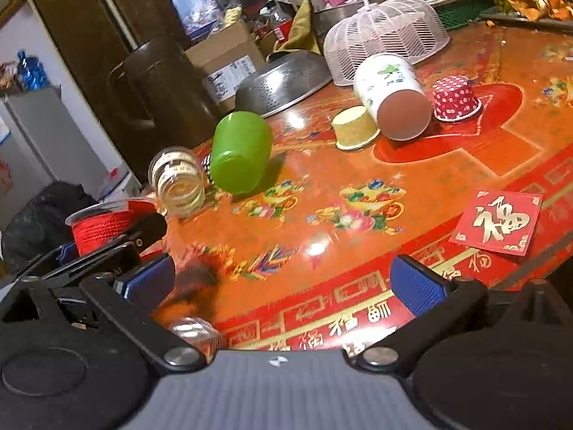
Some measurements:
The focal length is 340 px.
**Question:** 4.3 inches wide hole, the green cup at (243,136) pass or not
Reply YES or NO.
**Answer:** YES.

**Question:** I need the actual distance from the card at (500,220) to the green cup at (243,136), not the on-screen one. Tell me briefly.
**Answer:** ~11 inches

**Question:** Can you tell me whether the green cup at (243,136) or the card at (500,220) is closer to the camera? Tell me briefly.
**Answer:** The card is closest.

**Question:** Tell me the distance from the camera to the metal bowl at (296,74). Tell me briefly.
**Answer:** About 25 inches from the camera.

